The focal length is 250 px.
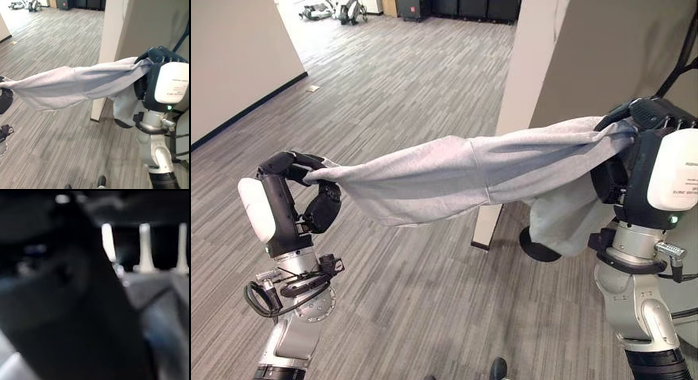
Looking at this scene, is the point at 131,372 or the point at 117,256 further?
the point at 117,256

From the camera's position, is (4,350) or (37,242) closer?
(37,242)

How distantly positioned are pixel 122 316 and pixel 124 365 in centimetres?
1.5

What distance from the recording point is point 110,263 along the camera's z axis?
0.224ft

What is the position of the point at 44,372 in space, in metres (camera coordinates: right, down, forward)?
(-0.013, 0.024, 0.077)

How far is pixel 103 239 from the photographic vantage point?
7.1 centimetres

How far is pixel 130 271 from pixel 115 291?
2.50 inches

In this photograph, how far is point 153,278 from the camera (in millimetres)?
102

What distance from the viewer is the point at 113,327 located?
0.229 feet

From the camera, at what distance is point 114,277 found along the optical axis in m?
0.069

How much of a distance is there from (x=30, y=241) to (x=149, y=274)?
0.185 ft

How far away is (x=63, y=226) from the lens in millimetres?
61

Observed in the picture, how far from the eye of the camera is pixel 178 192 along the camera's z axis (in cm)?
5.7

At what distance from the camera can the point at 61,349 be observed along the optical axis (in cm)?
7.1

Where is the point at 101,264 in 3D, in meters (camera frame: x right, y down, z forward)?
(0.002, -0.005, 0.066)

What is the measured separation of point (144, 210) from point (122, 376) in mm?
49

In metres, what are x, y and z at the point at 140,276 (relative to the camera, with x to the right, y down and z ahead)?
(0.019, -0.004, 0.104)

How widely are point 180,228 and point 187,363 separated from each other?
0.208ft

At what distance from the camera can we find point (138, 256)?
131mm

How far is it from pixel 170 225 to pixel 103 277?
59 millimetres
